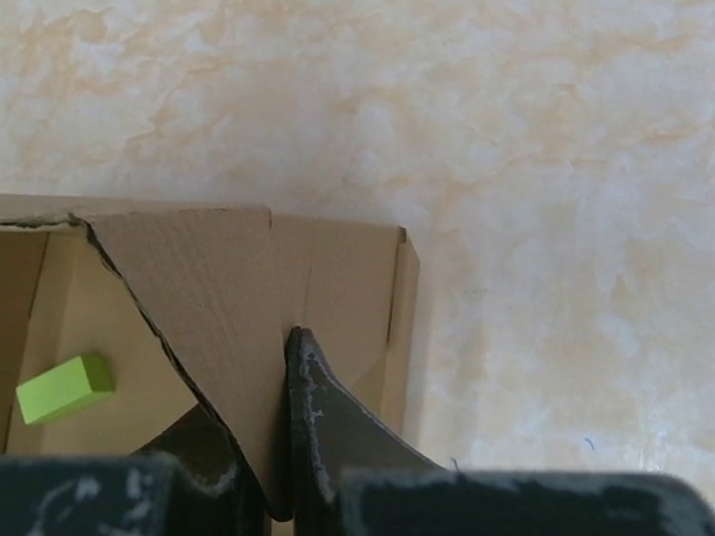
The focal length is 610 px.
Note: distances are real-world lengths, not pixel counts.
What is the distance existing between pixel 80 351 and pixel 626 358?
315mm

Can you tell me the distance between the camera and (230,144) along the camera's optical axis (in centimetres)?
38.4

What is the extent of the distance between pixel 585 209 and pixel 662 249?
0.139 feet

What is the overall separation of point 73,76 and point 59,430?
24.8cm

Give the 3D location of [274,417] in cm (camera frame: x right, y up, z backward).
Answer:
(-1.4, -2.4, -9.8)

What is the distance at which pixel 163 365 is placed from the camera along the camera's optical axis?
357mm

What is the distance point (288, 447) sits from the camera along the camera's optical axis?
10.3 cm

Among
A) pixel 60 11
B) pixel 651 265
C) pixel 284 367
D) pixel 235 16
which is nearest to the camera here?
pixel 284 367

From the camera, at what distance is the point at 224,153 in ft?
1.26

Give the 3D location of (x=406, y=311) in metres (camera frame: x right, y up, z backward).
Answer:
(0.026, -0.024, -0.335)

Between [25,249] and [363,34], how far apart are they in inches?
9.95

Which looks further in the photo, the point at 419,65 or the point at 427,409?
the point at 419,65

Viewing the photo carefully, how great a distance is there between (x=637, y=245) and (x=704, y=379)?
0.238 ft

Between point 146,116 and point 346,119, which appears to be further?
point 146,116

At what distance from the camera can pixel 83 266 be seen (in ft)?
1.23

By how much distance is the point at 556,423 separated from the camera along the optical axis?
0.32 meters

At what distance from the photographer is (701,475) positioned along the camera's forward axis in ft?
1.00

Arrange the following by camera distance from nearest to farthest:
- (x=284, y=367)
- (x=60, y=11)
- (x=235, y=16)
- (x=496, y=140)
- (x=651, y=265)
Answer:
(x=284, y=367) < (x=651, y=265) < (x=496, y=140) < (x=235, y=16) < (x=60, y=11)

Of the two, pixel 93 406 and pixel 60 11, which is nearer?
pixel 93 406

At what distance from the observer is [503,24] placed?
1.182 feet

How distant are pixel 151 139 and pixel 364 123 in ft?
0.48

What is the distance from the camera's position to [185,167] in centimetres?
38.8

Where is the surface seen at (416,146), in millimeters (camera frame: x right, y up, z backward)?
(34, 72, -359)
